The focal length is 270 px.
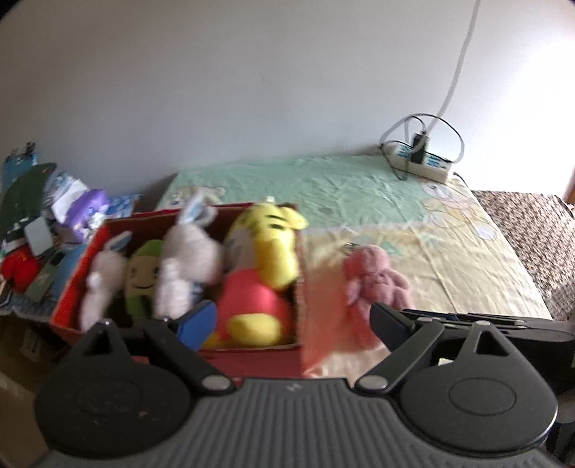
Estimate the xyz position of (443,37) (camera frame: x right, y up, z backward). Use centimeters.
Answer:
(37.9, 51.6, -45.7)

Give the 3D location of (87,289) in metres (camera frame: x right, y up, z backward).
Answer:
(-0.278, -0.067, -0.269)

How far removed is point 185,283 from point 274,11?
1.919ft

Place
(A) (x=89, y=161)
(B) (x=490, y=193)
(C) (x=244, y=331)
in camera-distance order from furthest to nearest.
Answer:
(B) (x=490, y=193)
(A) (x=89, y=161)
(C) (x=244, y=331)

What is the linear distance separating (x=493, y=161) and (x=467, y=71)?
13.59 inches

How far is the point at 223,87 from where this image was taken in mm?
554

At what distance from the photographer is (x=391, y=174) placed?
0.618 m

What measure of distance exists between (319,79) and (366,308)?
527mm

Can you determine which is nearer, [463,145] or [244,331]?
[244,331]

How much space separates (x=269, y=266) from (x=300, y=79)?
1.685 ft

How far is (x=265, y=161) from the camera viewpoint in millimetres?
697

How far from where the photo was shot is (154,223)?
1.092 feet

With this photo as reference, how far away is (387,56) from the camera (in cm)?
51.2

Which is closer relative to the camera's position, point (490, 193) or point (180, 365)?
point (180, 365)

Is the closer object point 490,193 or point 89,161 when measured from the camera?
point 89,161

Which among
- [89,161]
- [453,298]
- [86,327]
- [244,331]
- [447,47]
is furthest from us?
[89,161]

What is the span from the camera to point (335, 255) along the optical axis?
1.433 ft

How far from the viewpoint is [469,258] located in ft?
1.332

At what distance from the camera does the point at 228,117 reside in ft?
1.999

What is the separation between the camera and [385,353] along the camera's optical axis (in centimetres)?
30.4

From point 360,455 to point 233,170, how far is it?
697mm

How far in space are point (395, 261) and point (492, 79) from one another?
2.162 ft

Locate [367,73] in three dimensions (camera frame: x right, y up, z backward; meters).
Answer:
(0.173, 0.404, -0.545)
